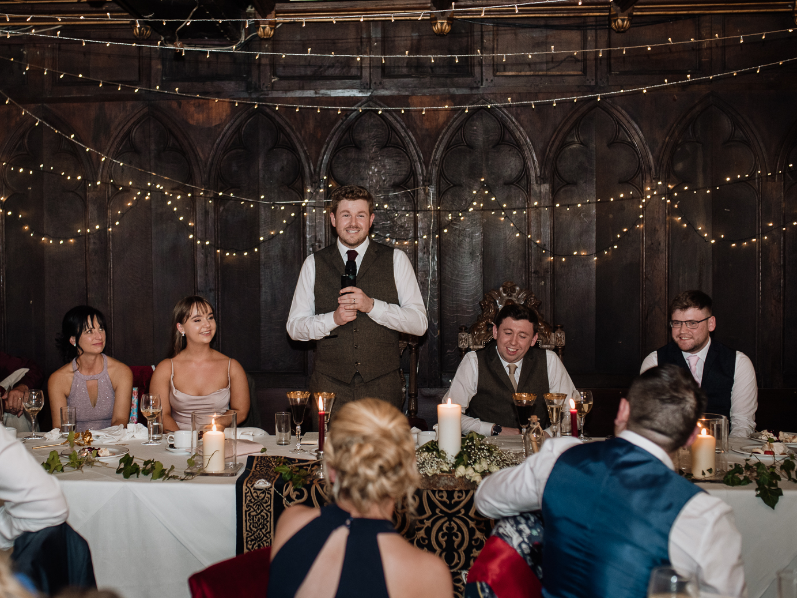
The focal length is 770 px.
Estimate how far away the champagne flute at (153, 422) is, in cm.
324.4
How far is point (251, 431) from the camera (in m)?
3.39
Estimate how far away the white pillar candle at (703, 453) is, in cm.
264.1
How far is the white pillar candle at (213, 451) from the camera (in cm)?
278.9
